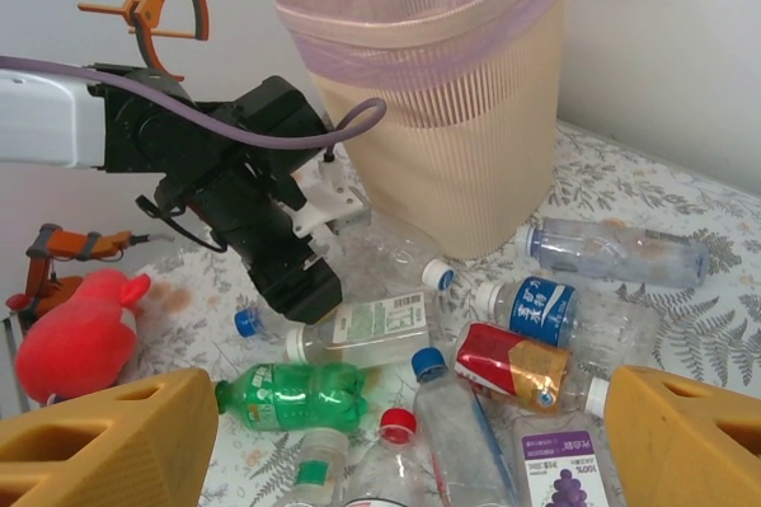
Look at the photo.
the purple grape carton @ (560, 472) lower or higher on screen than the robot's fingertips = lower
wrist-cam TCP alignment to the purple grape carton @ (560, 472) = right: 11.3cm, then down: 26.6cm
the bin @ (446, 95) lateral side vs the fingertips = right
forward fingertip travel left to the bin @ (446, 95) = 35.4cm
